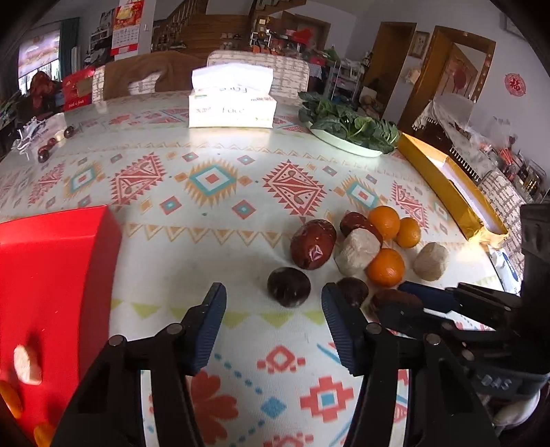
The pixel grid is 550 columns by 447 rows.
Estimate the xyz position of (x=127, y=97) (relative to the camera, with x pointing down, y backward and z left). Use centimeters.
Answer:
(-40.4, -42.2, 44.0)

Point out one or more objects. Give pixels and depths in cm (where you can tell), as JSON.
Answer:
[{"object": "curtained window", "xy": [34, 55]}, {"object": "wooden staircase", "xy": [206, 31]}, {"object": "large table", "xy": [213, 158], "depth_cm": 24.7}]

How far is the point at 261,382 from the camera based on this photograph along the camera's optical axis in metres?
0.107

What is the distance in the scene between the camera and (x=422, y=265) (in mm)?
175

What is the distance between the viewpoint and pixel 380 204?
0.827 feet

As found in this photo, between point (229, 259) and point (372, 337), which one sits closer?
point (372, 337)

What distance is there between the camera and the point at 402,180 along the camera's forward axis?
320 mm

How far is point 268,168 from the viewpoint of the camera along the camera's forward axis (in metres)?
0.252

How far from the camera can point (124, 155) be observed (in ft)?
0.742

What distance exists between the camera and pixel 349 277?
0.478 ft

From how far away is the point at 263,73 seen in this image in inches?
11.05

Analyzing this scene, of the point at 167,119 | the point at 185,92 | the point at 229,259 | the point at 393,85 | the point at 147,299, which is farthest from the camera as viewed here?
the point at 393,85

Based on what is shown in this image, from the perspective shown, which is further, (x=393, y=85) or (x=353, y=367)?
(x=393, y=85)

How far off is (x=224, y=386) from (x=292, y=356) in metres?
0.048

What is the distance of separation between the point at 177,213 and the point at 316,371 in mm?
172

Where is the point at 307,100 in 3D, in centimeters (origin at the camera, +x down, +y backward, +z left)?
(-26.7, -36.9, -6.8)

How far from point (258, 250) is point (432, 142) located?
1846 mm
